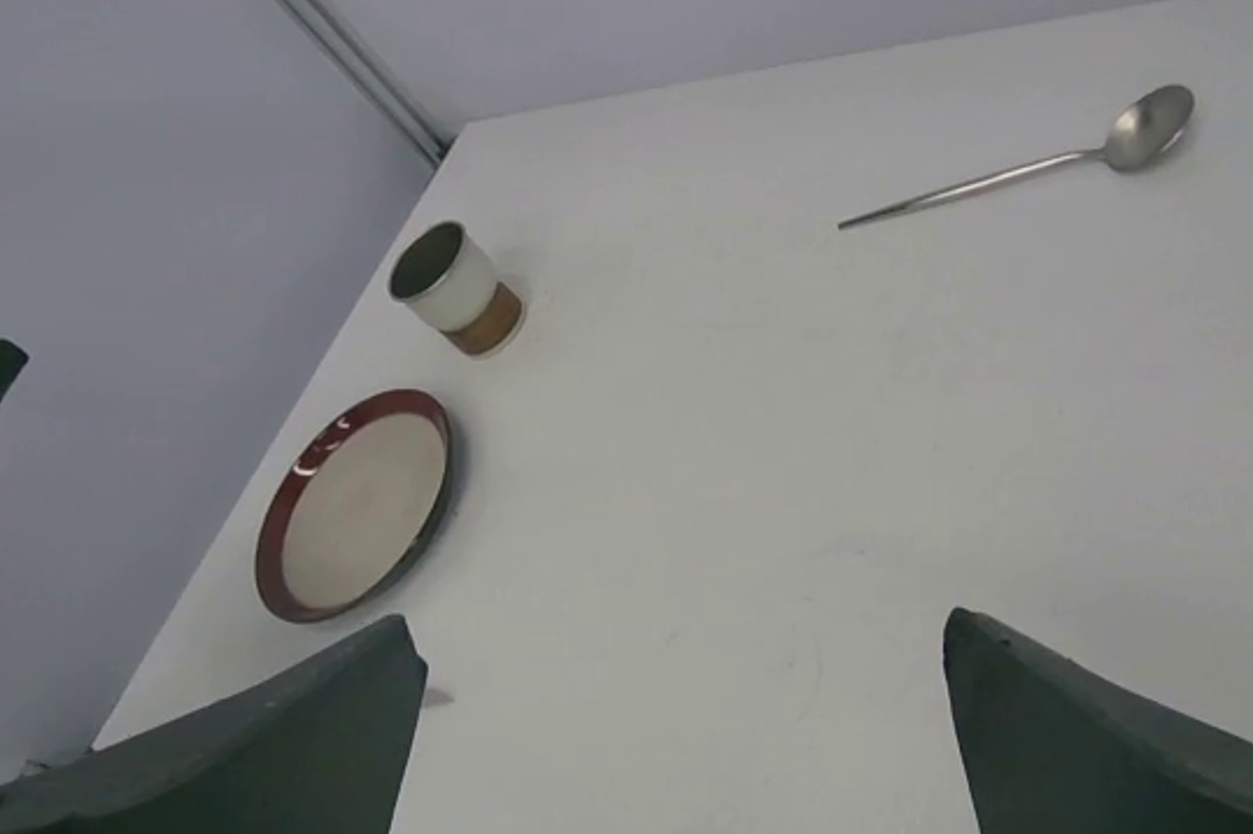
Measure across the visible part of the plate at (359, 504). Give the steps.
True size: about 20.0 cm
Edges: (279, 616), (434, 399)
Apparent size = sqrt((434 - 279)^2 + (616 - 399)^2) = 267 px
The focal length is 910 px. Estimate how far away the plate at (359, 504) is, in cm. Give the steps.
Distance = focal length * true size / apparent size = 910 * 20.0 / 267 = 68.2 cm
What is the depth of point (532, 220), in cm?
79.8
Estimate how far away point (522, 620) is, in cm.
57.6
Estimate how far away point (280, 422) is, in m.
0.929
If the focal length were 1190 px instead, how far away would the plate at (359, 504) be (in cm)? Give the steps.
Distance = focal length * true size / apparent size = 1190 * 20.0 / 267 = 89.1 cm
